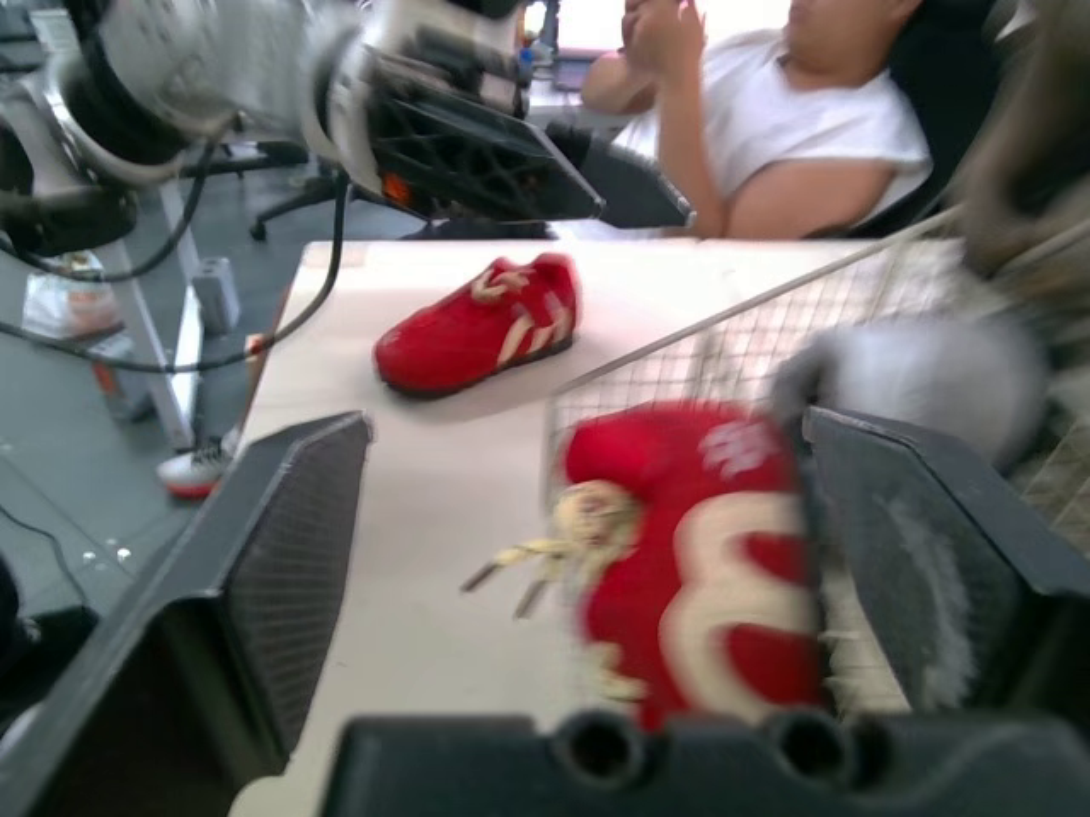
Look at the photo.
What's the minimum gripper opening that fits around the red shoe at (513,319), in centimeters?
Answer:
6.8
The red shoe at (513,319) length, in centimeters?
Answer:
15.7
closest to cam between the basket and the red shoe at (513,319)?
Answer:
basket
